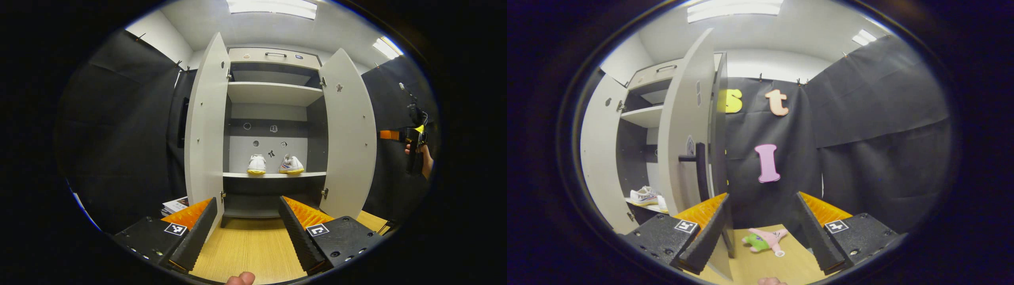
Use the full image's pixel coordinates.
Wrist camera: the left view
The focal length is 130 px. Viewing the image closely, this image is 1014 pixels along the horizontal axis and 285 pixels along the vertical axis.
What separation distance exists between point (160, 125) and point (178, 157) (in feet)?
1.04

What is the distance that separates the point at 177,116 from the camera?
887 millimetres

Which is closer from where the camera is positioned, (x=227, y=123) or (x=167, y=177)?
(x=227, y=123)

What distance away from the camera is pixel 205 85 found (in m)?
0.28

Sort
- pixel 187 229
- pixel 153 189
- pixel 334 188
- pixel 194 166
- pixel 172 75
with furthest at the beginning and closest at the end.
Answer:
pixel 172 75 → pixel 153 189 → pixel 334 188 → pixel 194 166 → pixel 187 229

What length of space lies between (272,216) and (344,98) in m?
0.60

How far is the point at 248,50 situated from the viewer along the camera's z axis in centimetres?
50.5

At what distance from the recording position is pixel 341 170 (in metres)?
0.37

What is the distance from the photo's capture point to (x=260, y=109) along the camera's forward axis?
2.460 ft

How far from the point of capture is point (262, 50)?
1.656ft

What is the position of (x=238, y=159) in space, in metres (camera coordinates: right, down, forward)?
(-0.084, 0.101, 0.758)

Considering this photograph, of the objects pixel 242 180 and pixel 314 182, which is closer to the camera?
pixel 314 182

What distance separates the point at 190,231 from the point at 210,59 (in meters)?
0.41

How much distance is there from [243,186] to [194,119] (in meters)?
0.58

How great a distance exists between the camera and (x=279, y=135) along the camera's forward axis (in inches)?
29.70

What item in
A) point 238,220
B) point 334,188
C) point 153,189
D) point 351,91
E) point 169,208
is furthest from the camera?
point 153,189

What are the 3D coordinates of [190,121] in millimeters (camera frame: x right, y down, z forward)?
(-126, -54, 232)

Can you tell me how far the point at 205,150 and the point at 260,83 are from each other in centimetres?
41.1

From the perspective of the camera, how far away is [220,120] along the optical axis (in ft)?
1.45

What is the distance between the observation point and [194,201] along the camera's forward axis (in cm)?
22.8

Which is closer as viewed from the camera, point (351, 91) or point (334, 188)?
point (351, 91)

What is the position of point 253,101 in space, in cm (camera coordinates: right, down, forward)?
(0.2, -29.6, 73.3)

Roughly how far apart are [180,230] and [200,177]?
227 mm
